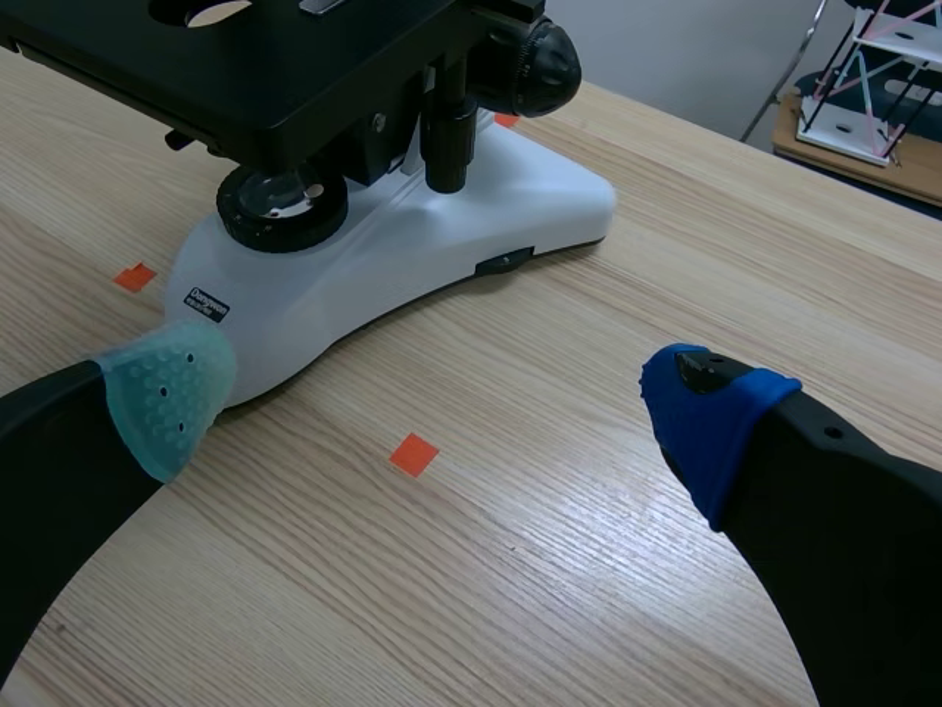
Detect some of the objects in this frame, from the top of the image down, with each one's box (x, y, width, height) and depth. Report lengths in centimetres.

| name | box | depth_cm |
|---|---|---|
| orange tape square | [113, 262, 43, 31] | 35.7 |
| orange tape square | [390, 435, 49, 42] | 30.7 |

